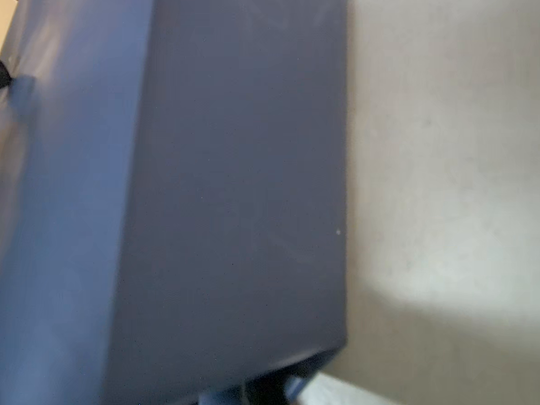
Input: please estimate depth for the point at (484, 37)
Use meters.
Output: 0.083m.
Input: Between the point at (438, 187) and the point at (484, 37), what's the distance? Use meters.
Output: 0.037m.
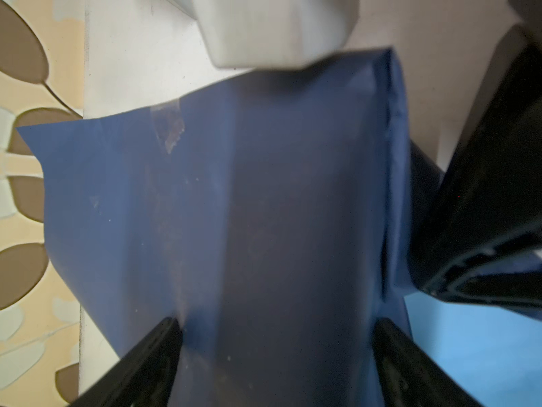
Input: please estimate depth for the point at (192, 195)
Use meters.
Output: 0.095m.
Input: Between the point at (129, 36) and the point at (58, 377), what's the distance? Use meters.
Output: 0.573m.
